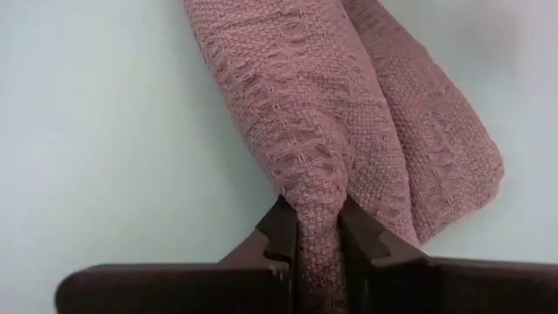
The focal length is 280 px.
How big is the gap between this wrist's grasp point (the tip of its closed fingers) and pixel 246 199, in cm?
3.7

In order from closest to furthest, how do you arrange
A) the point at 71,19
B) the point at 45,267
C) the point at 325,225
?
the point at 325,225
the point at 45,267
the point at 71,19

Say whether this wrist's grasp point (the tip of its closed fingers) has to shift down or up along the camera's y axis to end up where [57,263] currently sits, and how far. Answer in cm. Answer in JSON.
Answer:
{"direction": "down", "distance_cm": 2.6}

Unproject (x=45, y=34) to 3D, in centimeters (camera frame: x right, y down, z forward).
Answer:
(-13.9, -7.3, 16.6)

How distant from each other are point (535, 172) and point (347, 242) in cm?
14.1

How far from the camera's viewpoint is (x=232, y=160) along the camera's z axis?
0.14 meters

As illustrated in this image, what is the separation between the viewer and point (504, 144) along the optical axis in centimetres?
15.5

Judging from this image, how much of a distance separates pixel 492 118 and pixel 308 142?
13.2 cm

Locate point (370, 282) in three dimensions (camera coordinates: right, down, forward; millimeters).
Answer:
(19, 26, 60)

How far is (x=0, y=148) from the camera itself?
5.42 inches

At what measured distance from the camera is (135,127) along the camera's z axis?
14.6 centimetres

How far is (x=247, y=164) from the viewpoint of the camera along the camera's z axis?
0.14 metres

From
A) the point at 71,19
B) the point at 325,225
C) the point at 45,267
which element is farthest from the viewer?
the point at 71,19

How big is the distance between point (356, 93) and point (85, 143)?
0.13 meters

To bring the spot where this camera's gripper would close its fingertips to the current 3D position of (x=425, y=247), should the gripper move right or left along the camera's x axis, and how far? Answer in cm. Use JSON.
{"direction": "right", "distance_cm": 5.8}

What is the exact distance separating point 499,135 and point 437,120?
0.04 meters

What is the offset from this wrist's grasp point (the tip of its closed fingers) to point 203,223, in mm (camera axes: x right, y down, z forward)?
(-46, 11, 20)

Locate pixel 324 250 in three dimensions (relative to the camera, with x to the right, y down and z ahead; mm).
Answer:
(13, 27, 83)

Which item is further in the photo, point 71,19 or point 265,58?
point 71,19

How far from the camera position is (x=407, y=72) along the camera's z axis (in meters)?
0.15

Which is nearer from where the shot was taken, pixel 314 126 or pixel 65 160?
pixel 314 126

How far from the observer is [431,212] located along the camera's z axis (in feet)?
0.43

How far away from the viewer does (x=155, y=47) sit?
6.59 inches

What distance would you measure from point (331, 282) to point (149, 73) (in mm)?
145

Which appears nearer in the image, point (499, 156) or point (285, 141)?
point (285, 141)

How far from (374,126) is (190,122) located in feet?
0.30

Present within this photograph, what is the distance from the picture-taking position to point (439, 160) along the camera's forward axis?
140 mm
